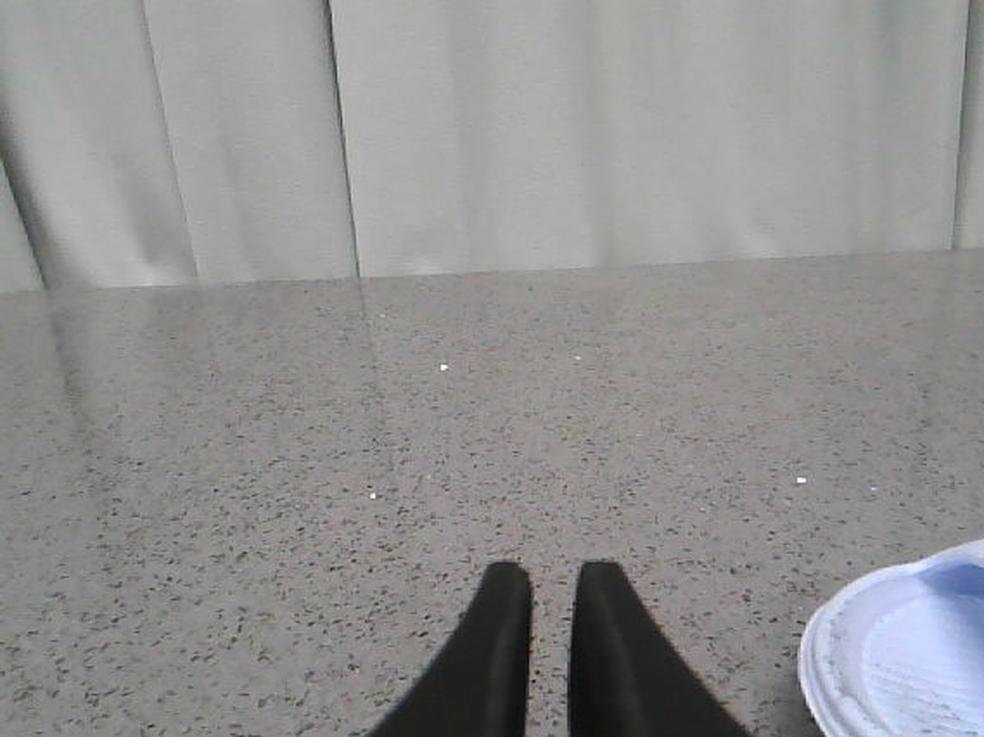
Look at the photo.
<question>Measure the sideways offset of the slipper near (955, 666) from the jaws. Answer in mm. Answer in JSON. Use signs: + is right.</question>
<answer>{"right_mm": 96}</answer>
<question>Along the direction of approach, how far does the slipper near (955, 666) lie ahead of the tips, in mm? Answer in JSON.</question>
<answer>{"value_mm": 68}</answer>
